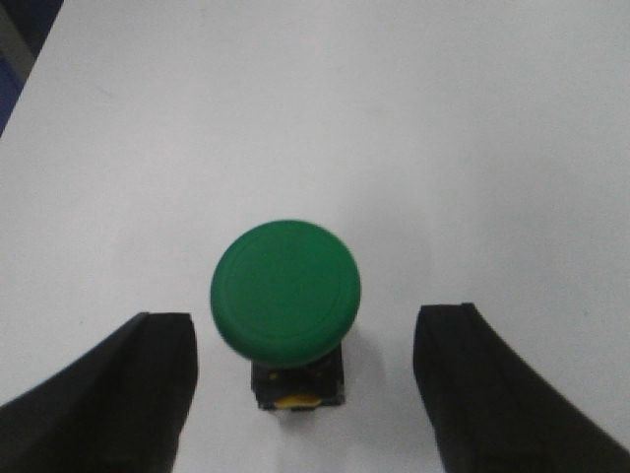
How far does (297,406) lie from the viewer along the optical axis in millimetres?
164

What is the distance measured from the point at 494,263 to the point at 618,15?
0.183 metres

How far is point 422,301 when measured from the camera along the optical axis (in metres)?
0.197

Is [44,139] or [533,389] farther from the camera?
[44,139]

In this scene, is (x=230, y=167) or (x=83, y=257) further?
(x=230, y=167)

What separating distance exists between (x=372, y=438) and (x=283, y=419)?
32mm

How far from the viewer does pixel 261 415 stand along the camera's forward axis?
0.178m

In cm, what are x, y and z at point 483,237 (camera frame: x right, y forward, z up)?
(7.7, 20.9, -1.0)

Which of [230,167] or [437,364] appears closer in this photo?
[437,364]

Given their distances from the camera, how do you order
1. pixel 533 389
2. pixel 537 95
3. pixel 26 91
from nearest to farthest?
pixel 533 389 < pixel 537 95 < pixel 26 91

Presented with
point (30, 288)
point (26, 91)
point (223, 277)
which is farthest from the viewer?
point (26, 91)

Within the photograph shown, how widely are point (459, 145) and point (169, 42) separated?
0.590 ft

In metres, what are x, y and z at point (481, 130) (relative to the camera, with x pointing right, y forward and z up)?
(0.088, 0.240, 0.042)

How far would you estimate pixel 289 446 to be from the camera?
6.77 inches

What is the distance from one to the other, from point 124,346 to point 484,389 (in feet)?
0.214

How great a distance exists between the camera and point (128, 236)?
223 millimetres

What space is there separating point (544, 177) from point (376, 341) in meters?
0.109

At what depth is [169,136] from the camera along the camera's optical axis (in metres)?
0.254

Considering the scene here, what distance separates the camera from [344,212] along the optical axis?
221mm

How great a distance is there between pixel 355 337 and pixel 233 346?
7.2 cm

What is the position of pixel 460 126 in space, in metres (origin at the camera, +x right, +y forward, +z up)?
(0.078, 0.242, 0.044)

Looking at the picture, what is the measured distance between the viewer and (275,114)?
25.6cm

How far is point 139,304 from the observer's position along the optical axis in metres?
0.205
